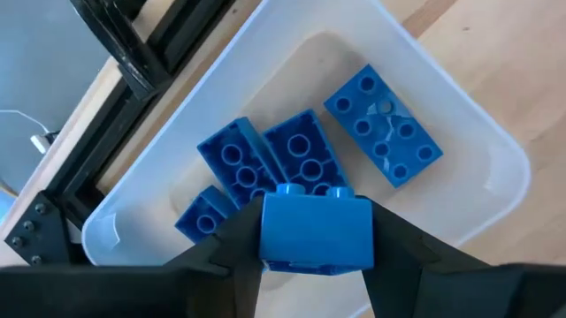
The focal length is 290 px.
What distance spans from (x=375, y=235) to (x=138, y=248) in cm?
17.9

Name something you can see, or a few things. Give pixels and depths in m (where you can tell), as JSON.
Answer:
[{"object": "clear tray", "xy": [459, 115]}, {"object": "blue block", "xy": [316, 225], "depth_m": 0.084}]

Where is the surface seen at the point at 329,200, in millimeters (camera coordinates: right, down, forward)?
(13, 12, 87)

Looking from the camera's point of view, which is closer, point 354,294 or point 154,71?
point 154,71

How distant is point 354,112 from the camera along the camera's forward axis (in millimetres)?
156

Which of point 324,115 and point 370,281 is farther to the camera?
point 324,115

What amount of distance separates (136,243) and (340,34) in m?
0.19

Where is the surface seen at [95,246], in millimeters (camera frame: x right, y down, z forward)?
(-105, 47, 158)

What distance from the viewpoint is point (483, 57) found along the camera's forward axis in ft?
0.52

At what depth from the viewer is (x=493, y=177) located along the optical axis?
17.0 cm

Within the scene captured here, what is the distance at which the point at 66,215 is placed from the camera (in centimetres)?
21.0

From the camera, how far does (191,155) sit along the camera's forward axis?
7.91 inches

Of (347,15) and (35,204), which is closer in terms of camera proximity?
(347,15)

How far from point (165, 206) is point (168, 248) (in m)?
0.03

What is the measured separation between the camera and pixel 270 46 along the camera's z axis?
173mm

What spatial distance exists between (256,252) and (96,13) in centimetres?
15.6

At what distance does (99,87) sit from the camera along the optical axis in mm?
199

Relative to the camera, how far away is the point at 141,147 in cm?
20.7
